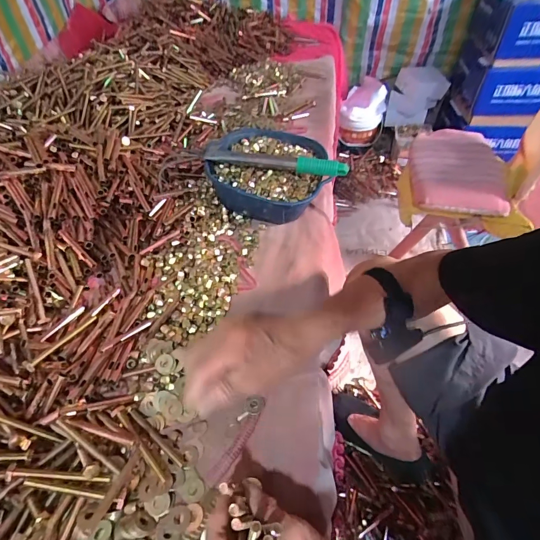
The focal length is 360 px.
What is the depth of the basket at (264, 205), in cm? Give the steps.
Edges: (208, 179), (330, 179)
Real size ≈ 23.9 cm
Apparent size = 330 - 208 = 122 px
Distance = focal length · real size / apparent size = 360 · 23.9 / 122 = 70.5 cm
